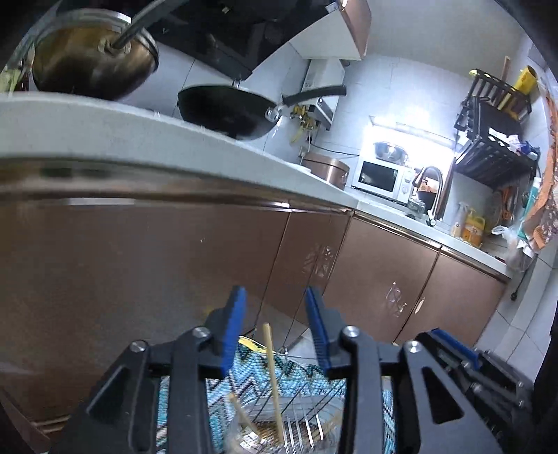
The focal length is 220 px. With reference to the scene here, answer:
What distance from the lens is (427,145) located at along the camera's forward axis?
1.167 meters

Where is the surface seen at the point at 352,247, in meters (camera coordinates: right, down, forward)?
(0.352, 0.055, 0.945)

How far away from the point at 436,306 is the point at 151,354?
3.475 feet

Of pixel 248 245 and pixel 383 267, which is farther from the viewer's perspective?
pixel 383 267

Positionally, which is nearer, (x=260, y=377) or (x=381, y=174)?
(x=260, y=377)

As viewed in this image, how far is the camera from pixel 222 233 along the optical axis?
28.7 centimetres

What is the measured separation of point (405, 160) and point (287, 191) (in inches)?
51.75

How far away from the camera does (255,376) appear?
0.306 metres

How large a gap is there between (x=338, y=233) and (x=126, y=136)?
812 mm

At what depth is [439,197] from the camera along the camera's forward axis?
3.357 feet

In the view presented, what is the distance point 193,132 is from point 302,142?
1386 millimetres

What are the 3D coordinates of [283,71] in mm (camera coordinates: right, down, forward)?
(45, -963, 990)

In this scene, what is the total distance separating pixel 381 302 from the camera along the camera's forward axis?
34.54 inches

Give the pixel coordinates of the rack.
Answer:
[296, 419]

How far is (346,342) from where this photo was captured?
0.266 feet

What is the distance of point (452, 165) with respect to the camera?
988mm

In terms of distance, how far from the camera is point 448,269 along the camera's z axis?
0.702 metres

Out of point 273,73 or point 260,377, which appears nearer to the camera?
point 260,377
